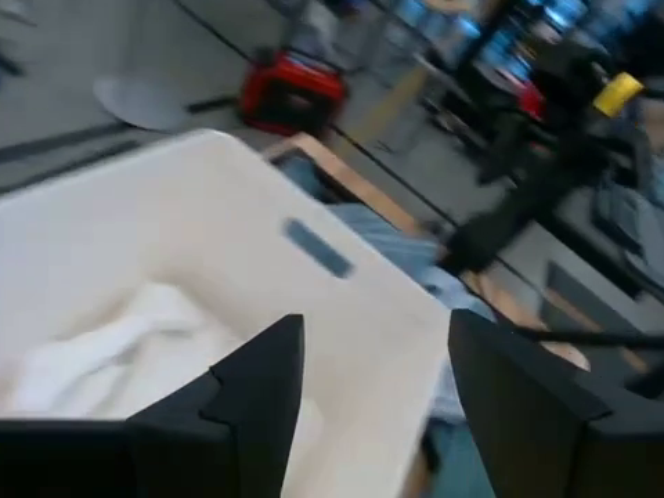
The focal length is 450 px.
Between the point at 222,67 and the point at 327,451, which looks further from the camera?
the point at 222,67

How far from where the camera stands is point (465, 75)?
108.1 centimetres

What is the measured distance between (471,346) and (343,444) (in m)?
0.373

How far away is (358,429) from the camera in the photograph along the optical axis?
0.426m

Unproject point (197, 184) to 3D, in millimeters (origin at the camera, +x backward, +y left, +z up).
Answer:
(-450, 134, 64)

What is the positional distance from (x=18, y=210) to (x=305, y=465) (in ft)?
1.184

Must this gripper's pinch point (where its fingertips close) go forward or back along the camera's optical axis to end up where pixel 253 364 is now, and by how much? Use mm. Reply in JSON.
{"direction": "back", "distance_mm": 35}

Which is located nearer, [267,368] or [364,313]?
[267,368]

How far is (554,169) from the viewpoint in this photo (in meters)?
0.438

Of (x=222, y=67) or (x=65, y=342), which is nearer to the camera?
(x=65, y=342)

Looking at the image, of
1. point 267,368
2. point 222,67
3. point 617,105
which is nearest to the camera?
point 267,368

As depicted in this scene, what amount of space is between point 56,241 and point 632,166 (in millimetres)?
469

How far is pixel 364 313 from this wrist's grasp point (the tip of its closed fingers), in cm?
35.6

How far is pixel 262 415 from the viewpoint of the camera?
0.067 m

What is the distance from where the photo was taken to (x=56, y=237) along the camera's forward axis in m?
0.328

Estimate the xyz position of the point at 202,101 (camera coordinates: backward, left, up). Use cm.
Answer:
(-228.2, 65.4, 74.7)

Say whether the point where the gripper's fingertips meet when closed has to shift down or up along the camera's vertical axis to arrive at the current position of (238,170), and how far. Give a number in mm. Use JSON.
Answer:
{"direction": "up", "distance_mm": 97}

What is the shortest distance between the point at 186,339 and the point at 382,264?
233 millimetres

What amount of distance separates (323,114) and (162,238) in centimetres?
204.6

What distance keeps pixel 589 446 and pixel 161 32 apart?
9.713 feet

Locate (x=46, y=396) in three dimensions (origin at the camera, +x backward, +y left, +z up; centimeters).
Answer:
(-38.9, 24.9, -12.8)

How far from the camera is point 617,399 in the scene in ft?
0.201

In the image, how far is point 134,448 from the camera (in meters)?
0.034

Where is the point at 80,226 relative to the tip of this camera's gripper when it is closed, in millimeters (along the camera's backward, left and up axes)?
(-236, 205, 38)

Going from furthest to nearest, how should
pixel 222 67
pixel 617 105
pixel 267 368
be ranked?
pixel 222 67 > pixel 617 105 > pixel 267 368

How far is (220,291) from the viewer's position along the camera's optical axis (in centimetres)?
52.6

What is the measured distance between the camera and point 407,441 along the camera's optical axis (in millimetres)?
310
